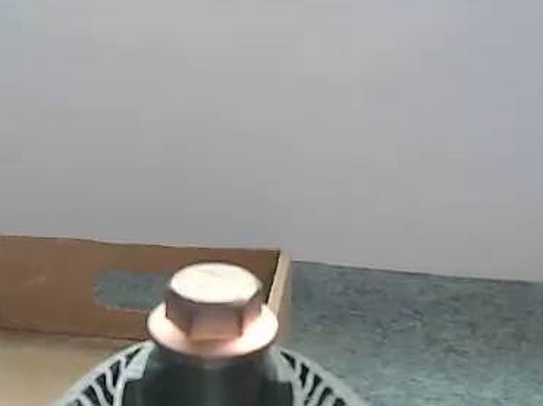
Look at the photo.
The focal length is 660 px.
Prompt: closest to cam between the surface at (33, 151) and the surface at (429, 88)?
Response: the surface at (429, 88)

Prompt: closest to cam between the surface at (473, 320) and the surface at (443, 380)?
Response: the surface at (443, 380)

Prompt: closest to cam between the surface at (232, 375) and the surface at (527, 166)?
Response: the surface at (232, 375)

